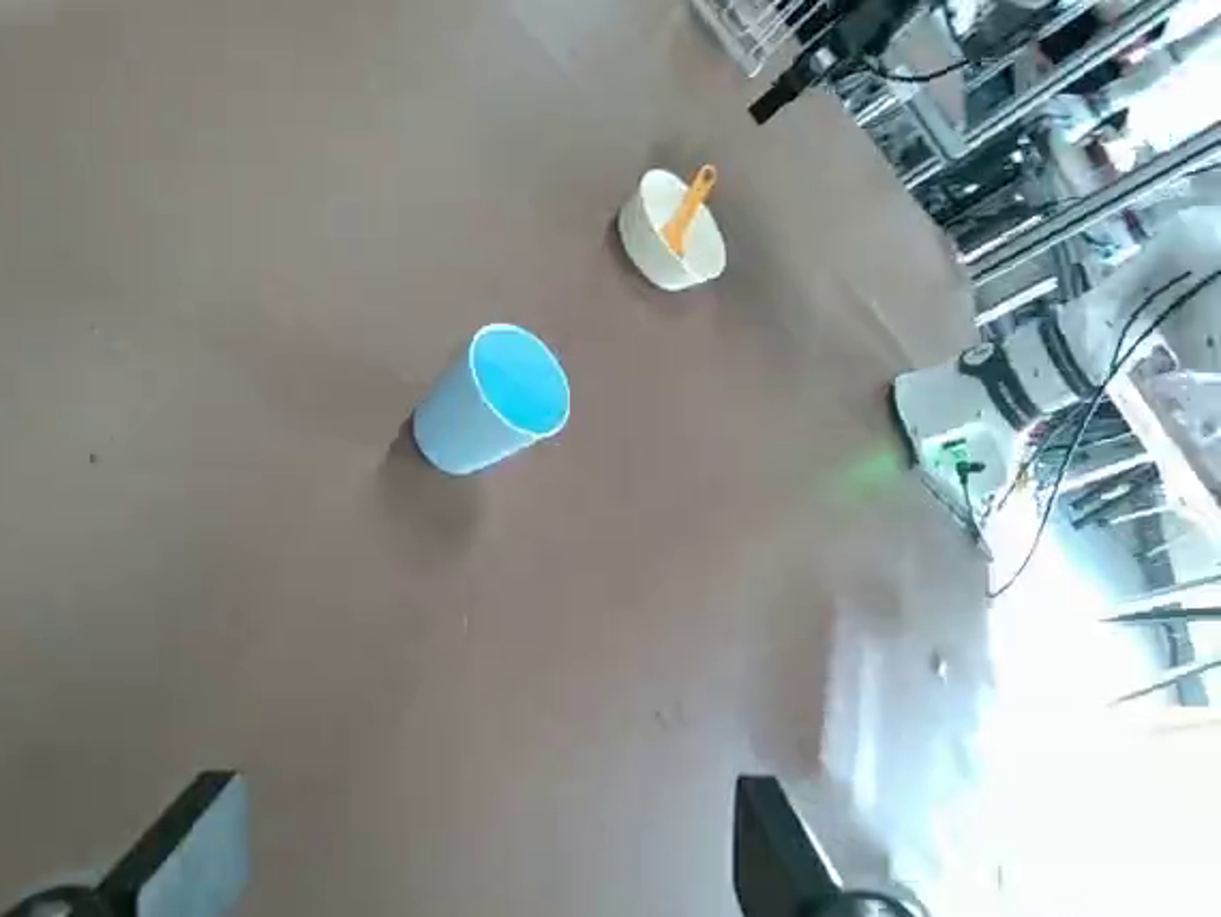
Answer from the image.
width (the light-blue cup): 7 centimetres
physical length of the light-blue cup: 10 centimetres
